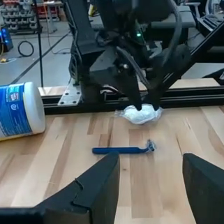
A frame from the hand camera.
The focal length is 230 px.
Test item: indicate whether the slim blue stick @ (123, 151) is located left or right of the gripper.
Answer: left
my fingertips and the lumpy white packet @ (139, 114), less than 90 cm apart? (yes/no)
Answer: Yes.
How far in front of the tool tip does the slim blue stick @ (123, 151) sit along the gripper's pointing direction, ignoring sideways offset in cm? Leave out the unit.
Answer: 27.3
